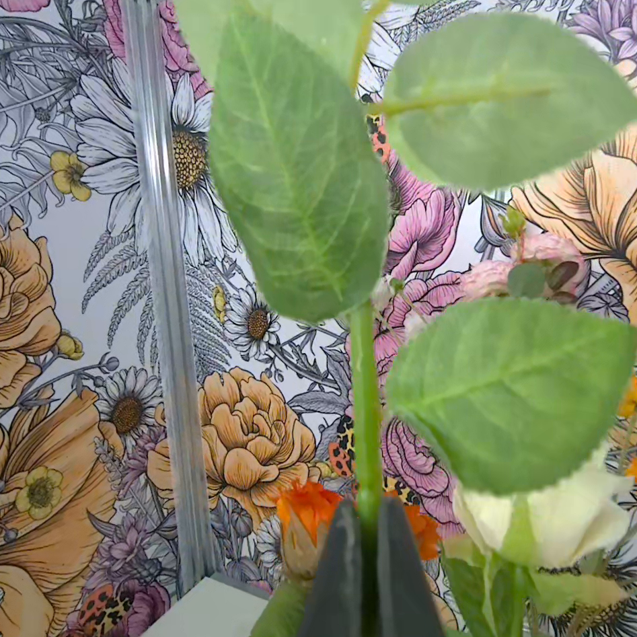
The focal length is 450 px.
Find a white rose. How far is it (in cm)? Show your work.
Position in the image: (577, 516)
Edges: (472, 539), (617, 495)
Size in the image = sqrt((617 - 472)^2 + (539 - 495)^2) = 152 px
Physical size: about 6.2 cm
Depth = focal length * physical size / size in the image = 450 * 6.2 / 152 = 18.4 cm
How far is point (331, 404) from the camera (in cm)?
67.7
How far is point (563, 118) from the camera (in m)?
0.087
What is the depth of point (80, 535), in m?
0.647
